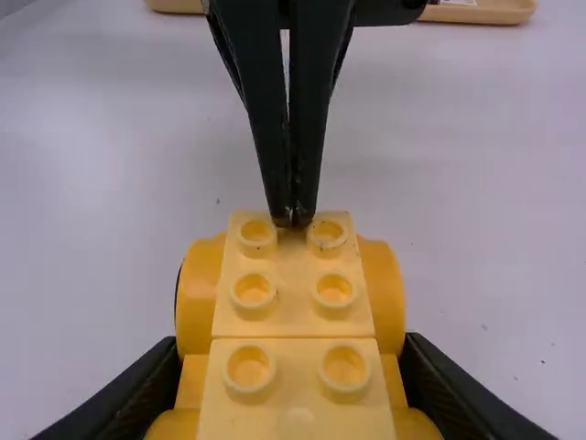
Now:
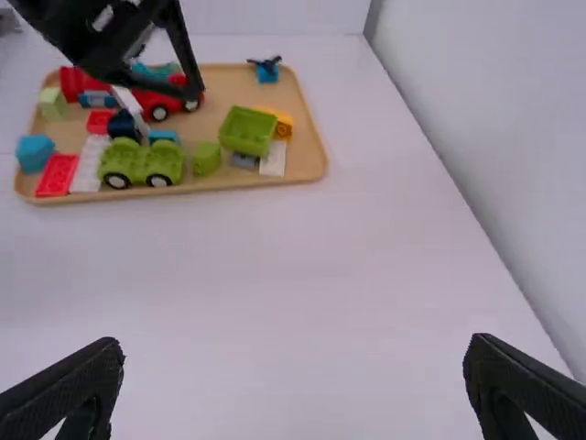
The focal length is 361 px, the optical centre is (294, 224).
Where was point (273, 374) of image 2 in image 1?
[515, 176]
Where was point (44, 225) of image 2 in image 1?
[165, 28]
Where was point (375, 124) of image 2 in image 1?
out of view
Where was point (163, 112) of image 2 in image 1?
out of view
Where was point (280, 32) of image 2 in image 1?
out of view
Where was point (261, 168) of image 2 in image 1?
[439, 4]
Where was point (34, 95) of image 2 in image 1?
out of view
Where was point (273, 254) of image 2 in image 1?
[473, 70]
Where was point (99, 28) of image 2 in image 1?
out of view
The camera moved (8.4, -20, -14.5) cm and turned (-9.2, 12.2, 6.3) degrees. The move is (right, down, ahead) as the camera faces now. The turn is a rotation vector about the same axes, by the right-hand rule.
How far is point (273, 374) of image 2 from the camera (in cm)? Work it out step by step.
Same point in image 1: (515, 176)
Lens distortion: small
With the camera's turn undone = (515, 176) rotated by (9.2, -12.2, -6.3) degrees = (417, 104)
Parallax in y = 104 − 374 = -270 px
Pixels from centre = 104 − 224 = -120 px
Depth = (focal length × move down − pixels from centre × move ahead) ÷ parallax = (361 × (-20) − (-120) × (-14.5)) ÷ (-270) = (-7220 − 1740) ÷ (-270) = -8960 ÷ (-270) = 33.2 cm
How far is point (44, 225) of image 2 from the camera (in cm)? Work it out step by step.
Same point in image 1: (165, 28)
Lens distortion: small
With the camera's turn undone = (165, 28) rotated by (9.2, -12.2, -6.3) degrees = (16, -62)
Parallax in y = -62 − 225 = -287 px
Pixels from centre = -62 − 224 = -286 px
Depth = (focal length × move down − pixels from centre × move ahead) ÷ parallax = (361 × (-20) − (-286) × (-14.5)) ÷ (-287) = (-7220 − 4147) ÷ (-287) = -11367 ÷ (-287) = 39.6 cm
